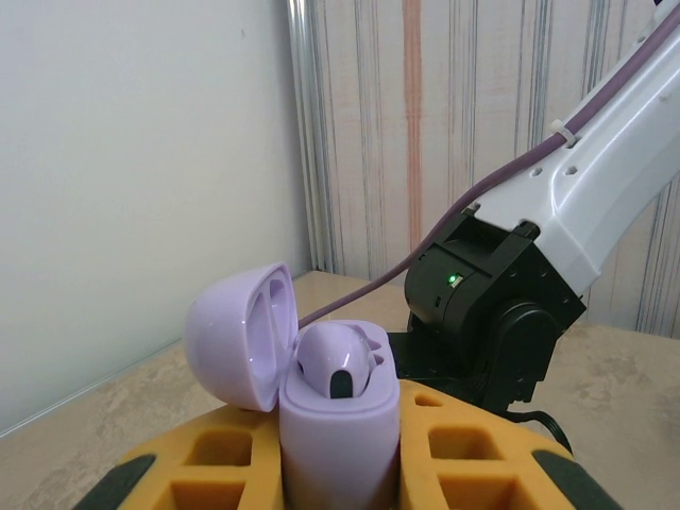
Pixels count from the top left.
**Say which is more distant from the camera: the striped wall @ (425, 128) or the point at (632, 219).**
striped wall @ (425, 128)

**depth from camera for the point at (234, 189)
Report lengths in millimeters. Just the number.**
887

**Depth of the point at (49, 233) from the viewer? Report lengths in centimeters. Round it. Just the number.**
62

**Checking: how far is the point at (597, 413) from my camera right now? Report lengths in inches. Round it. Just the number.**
19

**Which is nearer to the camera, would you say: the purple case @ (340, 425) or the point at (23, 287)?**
purple case @ (340, 425)

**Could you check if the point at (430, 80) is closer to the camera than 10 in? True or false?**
false

